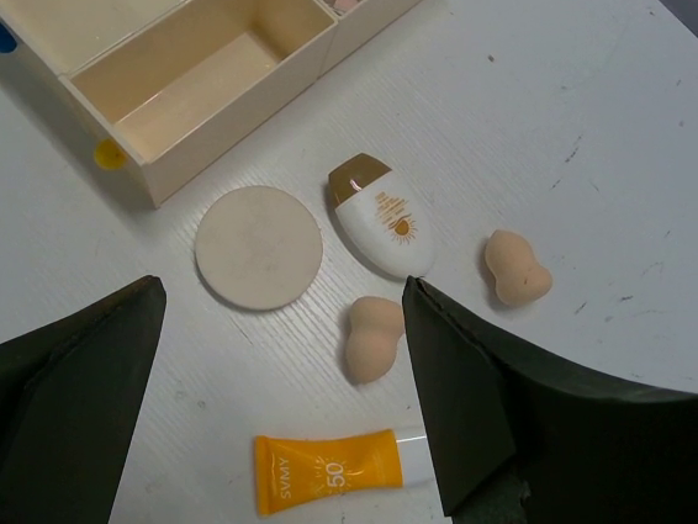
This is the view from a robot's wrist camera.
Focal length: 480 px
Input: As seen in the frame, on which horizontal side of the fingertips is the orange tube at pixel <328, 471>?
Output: right
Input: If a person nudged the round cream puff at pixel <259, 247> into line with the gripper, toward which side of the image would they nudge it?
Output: right
